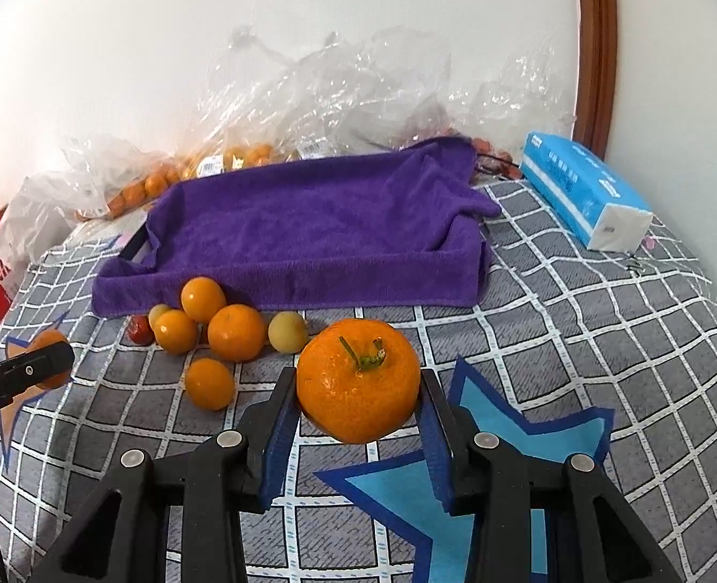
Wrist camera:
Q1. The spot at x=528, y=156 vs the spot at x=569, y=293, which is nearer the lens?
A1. spot at x=569, y=293

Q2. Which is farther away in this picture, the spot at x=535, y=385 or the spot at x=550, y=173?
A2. spot at x=550, y=173

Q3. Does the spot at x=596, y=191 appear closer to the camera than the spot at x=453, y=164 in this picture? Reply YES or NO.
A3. YES

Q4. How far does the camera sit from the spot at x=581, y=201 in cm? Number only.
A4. 25.1

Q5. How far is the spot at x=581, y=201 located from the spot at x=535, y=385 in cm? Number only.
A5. 19.1

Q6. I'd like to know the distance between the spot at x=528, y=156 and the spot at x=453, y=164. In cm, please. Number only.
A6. 9.4

